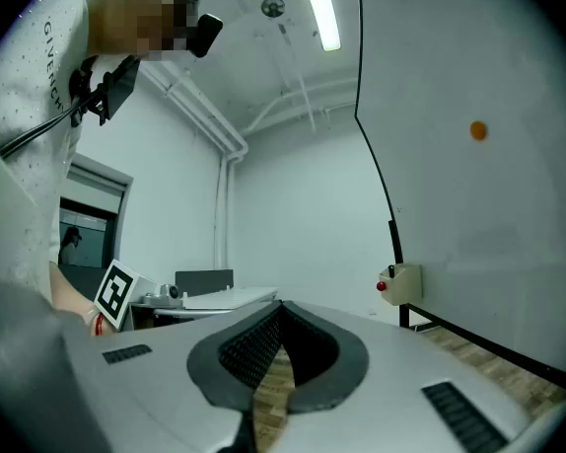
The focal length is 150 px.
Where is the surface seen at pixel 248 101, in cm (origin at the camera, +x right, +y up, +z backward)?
(-54.3, 203.9, -197.1)

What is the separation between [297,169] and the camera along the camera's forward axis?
2131 mm

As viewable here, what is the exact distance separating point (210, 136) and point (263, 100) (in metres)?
1.053

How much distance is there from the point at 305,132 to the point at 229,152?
128.3 centimetres

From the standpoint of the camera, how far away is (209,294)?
159.3 centimetres

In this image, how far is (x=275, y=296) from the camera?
1928mm

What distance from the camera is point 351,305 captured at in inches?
65.33

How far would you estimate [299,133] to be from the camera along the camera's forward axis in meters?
2.213

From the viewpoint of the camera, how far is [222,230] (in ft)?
6.943

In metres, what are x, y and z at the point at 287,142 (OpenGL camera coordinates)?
(0.078, 1.377, -2.262)

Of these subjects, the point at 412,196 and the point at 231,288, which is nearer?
the point at 412,196

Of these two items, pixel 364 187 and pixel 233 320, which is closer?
pixel 233 320

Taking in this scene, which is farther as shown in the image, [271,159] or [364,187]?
[271,159]

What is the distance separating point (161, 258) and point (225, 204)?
121.8 cm

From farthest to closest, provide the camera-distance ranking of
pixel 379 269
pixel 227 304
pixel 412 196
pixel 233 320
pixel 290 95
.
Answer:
pixel 290 95 → pixel 379 269 → pixel 227 304 → pixel 412 196 → pixel 233 320

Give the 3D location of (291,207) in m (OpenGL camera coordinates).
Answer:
(0.118, 0.263, -2.079)

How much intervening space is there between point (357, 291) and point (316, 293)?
0.519 m

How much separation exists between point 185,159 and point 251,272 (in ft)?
6.012

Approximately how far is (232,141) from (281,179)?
3.437 ft

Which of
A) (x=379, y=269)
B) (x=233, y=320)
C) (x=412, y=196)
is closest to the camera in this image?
(x=233, y=320)

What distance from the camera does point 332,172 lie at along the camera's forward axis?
194.2cm

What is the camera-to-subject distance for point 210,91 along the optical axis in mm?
1667

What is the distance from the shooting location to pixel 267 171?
2304mm
